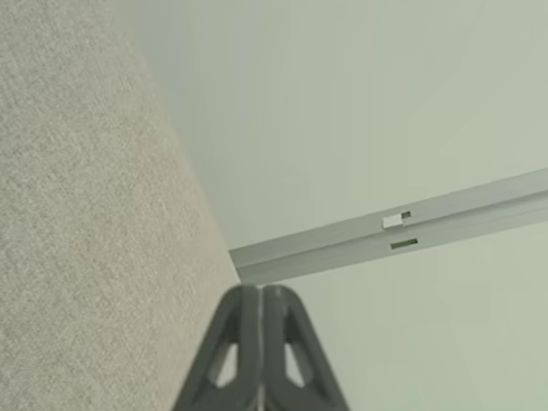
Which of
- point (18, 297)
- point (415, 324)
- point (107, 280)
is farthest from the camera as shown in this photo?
point (415, 324)

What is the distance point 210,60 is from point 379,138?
21.7 centimetres

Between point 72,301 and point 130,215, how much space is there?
0.08 meters

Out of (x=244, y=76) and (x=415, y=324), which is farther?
(x=415, y=324)

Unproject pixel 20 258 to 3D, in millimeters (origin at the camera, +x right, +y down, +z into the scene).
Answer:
(-95, 19, 230)

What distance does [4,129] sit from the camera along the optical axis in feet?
0.80

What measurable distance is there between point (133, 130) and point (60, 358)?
0.16 m

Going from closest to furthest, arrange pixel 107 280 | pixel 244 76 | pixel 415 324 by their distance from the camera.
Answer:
1. pixel 107 280
2. pixel 244 76
3. pixel 415 324

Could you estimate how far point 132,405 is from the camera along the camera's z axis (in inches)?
10.69

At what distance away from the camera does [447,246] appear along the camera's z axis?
0.82 meters

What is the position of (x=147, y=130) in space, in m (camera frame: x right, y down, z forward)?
(-0.075, -0.044, 0.376)

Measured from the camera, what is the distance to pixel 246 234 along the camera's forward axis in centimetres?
83.3

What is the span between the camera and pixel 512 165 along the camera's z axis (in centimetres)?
76.5

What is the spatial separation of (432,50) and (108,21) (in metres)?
0.45

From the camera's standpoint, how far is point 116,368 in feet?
0.89

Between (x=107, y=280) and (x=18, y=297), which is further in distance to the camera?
(x=107, y=280)

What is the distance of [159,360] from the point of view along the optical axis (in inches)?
12.14

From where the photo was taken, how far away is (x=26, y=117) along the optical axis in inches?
10.21

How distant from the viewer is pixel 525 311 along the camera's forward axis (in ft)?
2.75

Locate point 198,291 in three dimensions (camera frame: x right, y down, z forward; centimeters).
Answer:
(-4.6, 5.3, 38.0)

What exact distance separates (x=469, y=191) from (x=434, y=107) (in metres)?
0.12

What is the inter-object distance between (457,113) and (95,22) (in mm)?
499
